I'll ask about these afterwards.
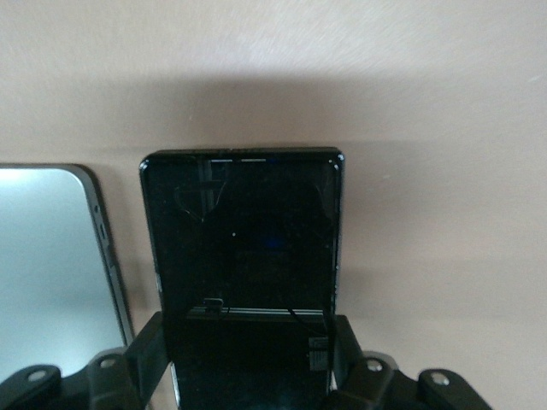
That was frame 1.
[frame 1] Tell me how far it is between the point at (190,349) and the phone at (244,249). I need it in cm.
5.2 centimetres
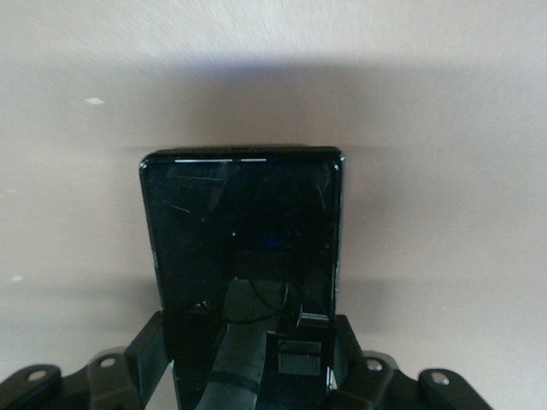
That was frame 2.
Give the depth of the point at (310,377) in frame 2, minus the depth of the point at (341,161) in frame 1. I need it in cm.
3.1 centimetres
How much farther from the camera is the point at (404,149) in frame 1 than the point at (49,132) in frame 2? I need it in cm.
2.1 centimetres
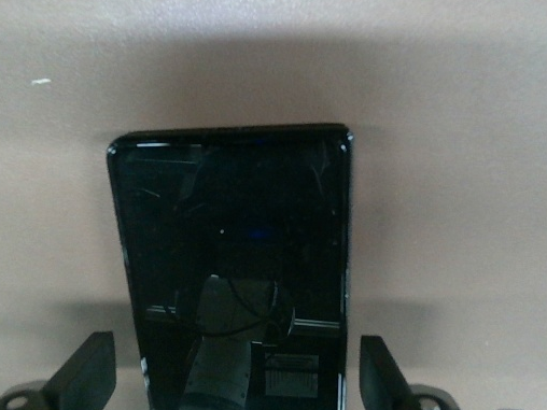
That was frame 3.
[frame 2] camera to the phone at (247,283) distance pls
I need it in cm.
12.9 centimetres
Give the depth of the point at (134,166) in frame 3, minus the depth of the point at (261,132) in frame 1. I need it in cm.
-3.0 centimetres
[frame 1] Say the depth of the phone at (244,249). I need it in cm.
12.1 centimetres
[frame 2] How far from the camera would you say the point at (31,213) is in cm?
13.8 centimetres
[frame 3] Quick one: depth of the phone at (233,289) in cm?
13.1 centimetres
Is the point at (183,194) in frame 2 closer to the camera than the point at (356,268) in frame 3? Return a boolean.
True
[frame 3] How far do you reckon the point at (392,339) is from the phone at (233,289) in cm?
6.6 centimetres
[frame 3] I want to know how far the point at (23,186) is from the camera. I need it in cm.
13.1 centimetres
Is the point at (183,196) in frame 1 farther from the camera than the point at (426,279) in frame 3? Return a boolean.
False
